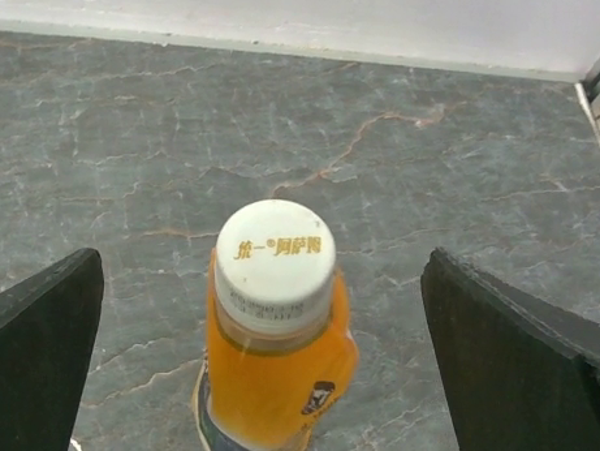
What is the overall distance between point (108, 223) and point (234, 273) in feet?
0.88

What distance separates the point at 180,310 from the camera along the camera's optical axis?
0.35 m

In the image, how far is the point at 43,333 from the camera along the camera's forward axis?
107mm

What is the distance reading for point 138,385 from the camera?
1.065ft

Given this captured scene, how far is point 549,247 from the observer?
0.41m

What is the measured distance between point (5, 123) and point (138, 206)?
4.99 inches

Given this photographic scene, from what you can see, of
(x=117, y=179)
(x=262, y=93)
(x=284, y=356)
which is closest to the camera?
(x=284, y=356)

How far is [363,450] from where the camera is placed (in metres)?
0.32

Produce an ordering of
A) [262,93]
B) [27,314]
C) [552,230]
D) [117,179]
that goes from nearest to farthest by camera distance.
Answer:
[27,314], [117,179], [552,230], [262,93]

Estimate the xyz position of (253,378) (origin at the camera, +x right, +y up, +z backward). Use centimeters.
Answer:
(-1.3, -4.1, -15.2)

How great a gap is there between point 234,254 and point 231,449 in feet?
0.33

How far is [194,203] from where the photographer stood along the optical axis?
0.39 metres

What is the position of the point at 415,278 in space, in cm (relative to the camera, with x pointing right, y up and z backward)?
(7.6, -3.5, -38.2)

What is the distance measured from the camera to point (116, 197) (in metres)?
0.38

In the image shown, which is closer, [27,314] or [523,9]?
[27,314]

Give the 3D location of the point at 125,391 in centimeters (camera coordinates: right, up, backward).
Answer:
(-10.0, -9.5, -32.2)

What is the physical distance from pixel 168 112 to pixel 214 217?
0.329 ft

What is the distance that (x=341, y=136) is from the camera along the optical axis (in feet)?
1.43

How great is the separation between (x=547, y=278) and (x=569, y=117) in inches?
6.23

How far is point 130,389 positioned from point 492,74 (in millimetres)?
400

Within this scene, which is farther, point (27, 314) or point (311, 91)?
point (311, 91)

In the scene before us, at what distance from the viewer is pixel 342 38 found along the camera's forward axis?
493 mm

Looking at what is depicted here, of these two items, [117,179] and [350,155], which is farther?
[350,155]
